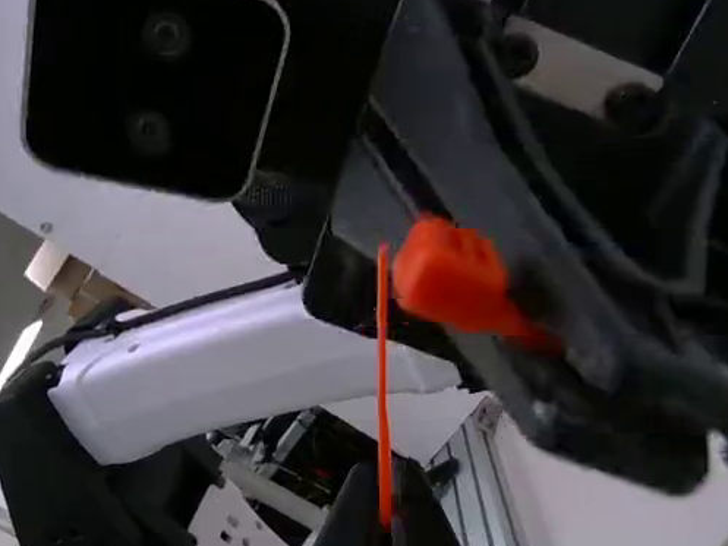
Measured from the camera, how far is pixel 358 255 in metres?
0.12

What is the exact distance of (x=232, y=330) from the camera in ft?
0.79

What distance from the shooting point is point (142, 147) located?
112 mm

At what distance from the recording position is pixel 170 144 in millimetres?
113

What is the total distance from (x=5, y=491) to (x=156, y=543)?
0.245 feet

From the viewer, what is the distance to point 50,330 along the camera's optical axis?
448.7 cm

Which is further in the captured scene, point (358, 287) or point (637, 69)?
point (358, 287)

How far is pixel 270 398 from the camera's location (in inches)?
9.83

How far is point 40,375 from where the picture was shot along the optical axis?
25.9cm

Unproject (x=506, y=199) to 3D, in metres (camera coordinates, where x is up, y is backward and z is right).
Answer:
(0.007, -0.058, 0.014)

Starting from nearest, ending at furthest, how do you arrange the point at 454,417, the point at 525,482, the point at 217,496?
the point at 217,496, the point at 525,482, the point at 454,417

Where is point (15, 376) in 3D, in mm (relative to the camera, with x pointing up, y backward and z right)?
(-48, -268, -161)

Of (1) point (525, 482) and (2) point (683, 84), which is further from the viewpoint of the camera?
(1) point (525, 482)

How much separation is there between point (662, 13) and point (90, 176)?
110mm

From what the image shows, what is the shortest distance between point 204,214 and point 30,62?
703mm

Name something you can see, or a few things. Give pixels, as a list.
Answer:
- cable tie [447, 277]

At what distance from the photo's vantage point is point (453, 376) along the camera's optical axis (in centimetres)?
22.0

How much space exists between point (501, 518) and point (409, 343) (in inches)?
23.49
